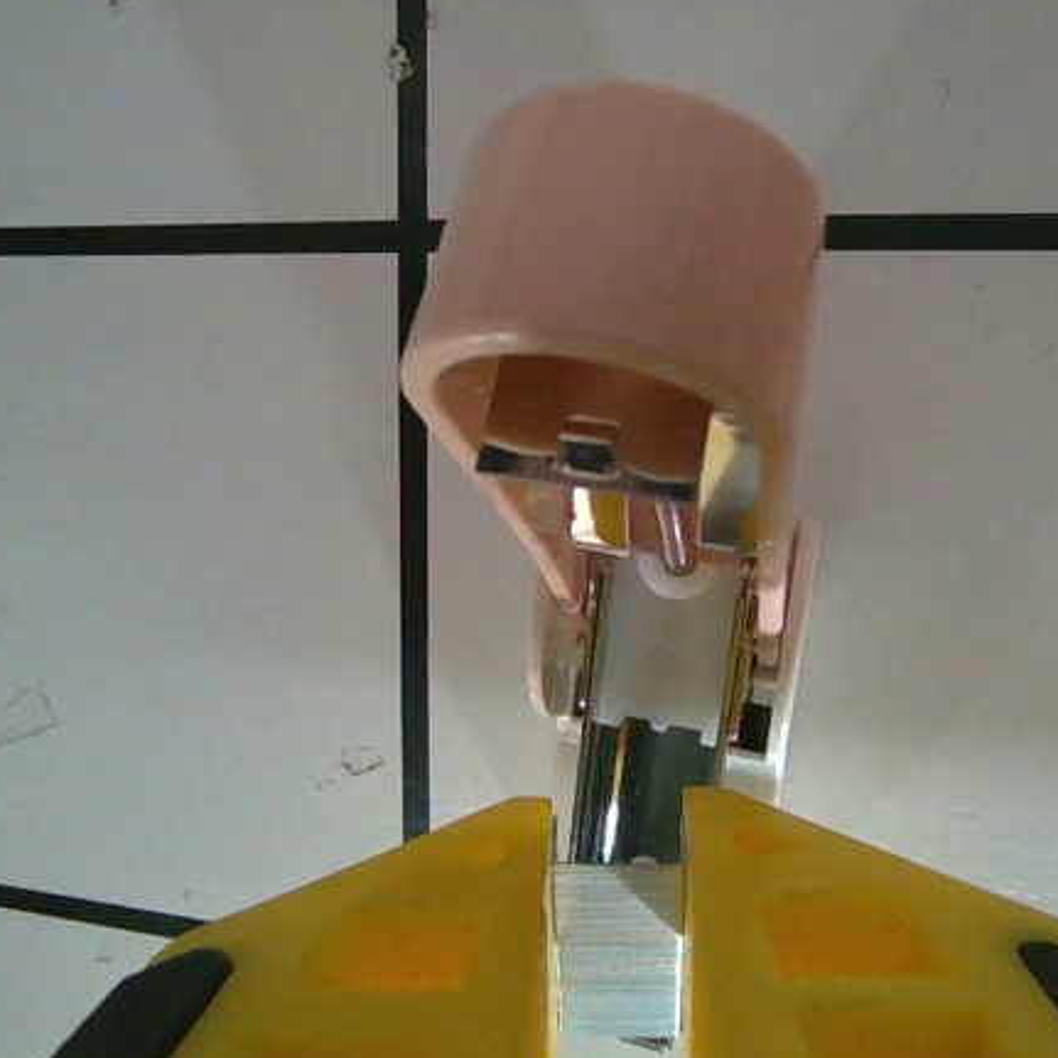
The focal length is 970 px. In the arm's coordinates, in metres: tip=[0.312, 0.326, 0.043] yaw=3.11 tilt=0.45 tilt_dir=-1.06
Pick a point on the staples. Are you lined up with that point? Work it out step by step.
Staples: pixel (619, 953)
Where the gripper would land: (618, 847)
Error right in the picture ≈ -0.001 m
Error up in the picture ≈ -0.010 m
Picture right, in the arm's axes = (cos(yaw), sin(yaw)) = (cos(3.11), sin(3.11)) = (-1.000, 0.032)
Picture up, in the arm's axes = (-sin(yaw), cos(yaw)) = (-0.032, -1.000)
Move = error right × picture right + error up × picture up = -0.001 × (-1.000, 0.032) + (-0.010) × (-0.032, -1.000) = (0.001, 0.010) m
New position = tip + move = (0.312, 0.326) + (0.001, 0.010) = (0.313, 0.336) m
Length of the move = √(0.001² + 0.010²) = 0.010 m
Lined up (within 0.02 m)? 0.010 < 0.02, so yes
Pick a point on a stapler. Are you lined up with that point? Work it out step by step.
Stapler: pixel (619, 308)
Where the gripper would land: (618, 847)
Error right in the picture ≈ 0.011 m
Error up in the picture ≈ 0.047 m
Picture right, in the arm's axes = (cos(yaw), sin(yaw)) = (cos(3.11), sin(3.11)) = (-1.000, 0.032)
Picture up, in the arm's axes = (-sin(yaw), cos(yaw)) = (-0.032, -1.000)
Move = error right × picture right + error up × picture up = 0.011 × (-1.000, 0.032) + 0.047 × (-0.032, -1.000) = (-0.013, -0.047) m
New position = tip + move = (0.312, 0.326) + (-0.013, -0.047) = (0.299, 0.279) m
Length of the move = √((-0.013)² + (-0.047)²) = 0.049 m
Lined up (within 0.02 m)? 0.049 ≥ 0.02, so no
